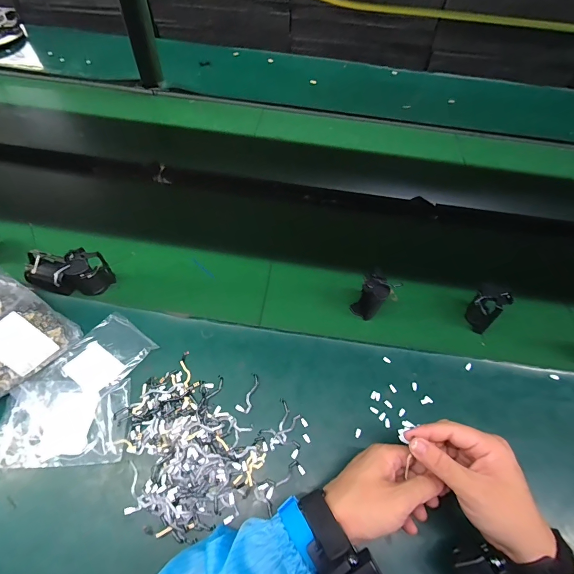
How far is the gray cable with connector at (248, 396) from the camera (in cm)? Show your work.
Opposite edges: (257, 375), (237, 411)
True span ≈ 5.4 cm
Span in pixels = √((257 − 237)² + (411 − 375)²) = 41 px
Focal length ≈ 340 px
Distance from the camera = focal length × true span ÷ span in pixels = 340 × 5.4 ÷ 41 = 44.8 cm
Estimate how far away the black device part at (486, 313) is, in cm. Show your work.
Opposite edges: (508, 290), (470, 328)
True span ≈ 8.1 cm
Span in pixels = √((508 − 470)² + (328 − 290)²) = 54 px
Distance from the camera = focal length × true span ÷ span in pixels = 340 × 8.1 ÷ 54 = 51.0 cm
